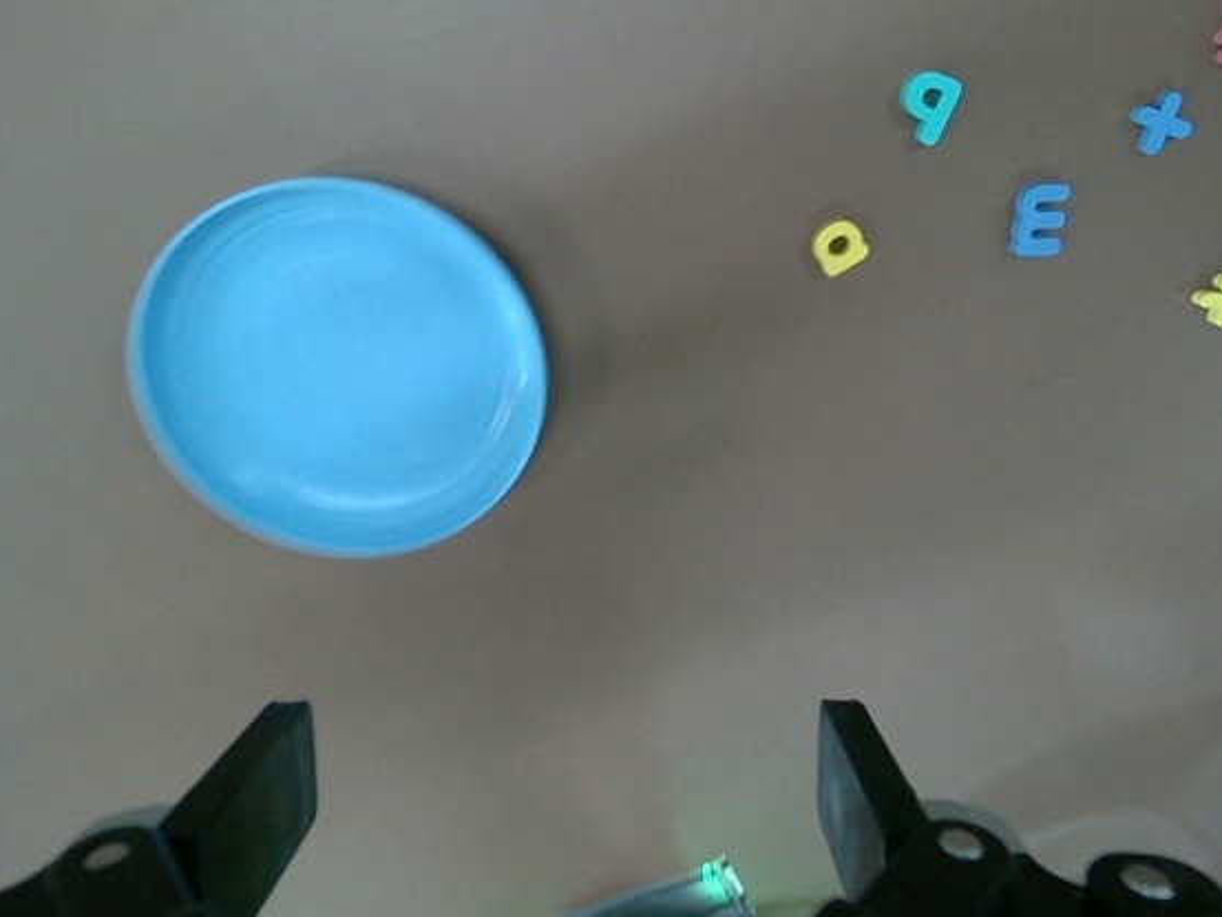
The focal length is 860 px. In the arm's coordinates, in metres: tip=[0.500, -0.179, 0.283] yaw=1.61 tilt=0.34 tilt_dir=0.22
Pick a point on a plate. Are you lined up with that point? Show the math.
Plate: pixel (336, 365)
Where the gripper would land: (562, 282)
Offset right in the picture: about -0.115 m
Offset up in the picture: about -0.036 m
Picture right, in the arm's axes = (cos(yaw), sin(yaw)) = (cos(1.61), sin(1.61)) = (-0.039, 0.999)
Picture up, in the arm's axes = (-sin(yaw), cos(yaw)) = (-0.999, -0.039)
Move = offset right * picture right + offset up * picture up = -0.115 * (-0.039, 0.999) + (-0.036) * (-0.999, -0.039) = (0.040, -0.113) m
New position = tip + move = (0.500, -0.179) + (0.040, -0.113) = (0.540, -0.292) m
Distance to move = sqrt(0.040^2 + (-0.113)^2) = 0.120 m
Lined up (within 0.02 m)? 0.120 >= 0.02, so no
